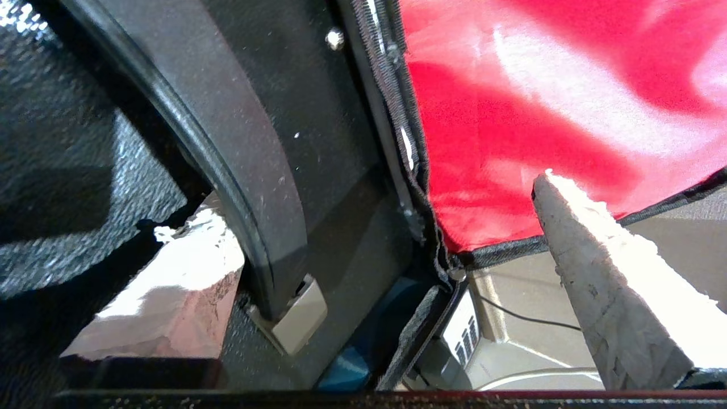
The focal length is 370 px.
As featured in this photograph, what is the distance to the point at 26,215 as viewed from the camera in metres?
0.085

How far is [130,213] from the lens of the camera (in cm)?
10.3

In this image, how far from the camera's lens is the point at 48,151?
8.5cm

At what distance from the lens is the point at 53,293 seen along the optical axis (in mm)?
94

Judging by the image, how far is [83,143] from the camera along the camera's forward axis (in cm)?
9.0

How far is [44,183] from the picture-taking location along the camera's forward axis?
0.086 m

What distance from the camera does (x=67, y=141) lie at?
8.7 centimetres

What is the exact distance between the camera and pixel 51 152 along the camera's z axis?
0.085m
